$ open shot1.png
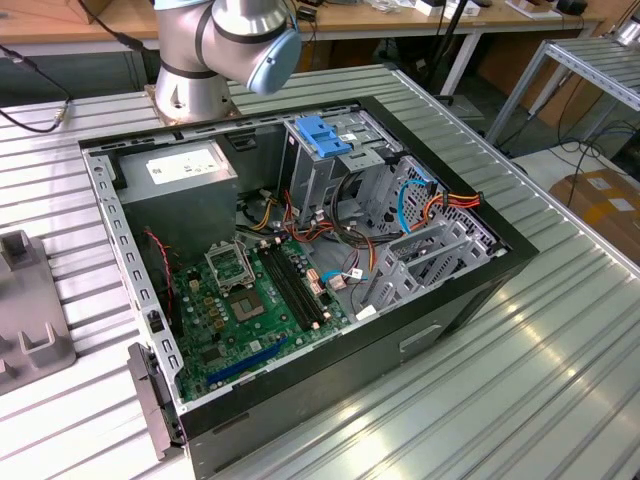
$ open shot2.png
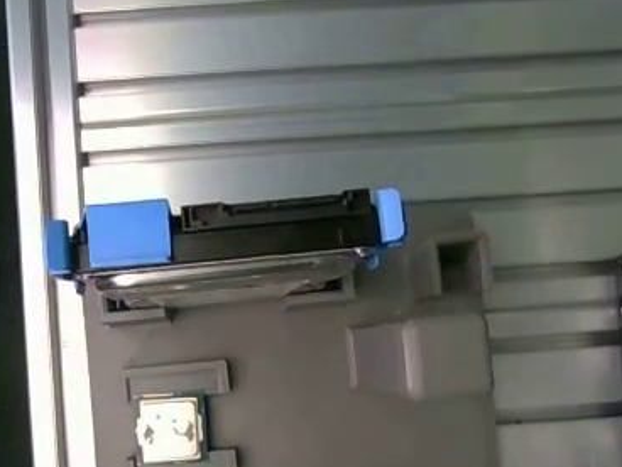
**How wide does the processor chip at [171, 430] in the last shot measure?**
3.6 centimeters

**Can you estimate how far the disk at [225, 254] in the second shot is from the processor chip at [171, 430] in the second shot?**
15.5 centimeters

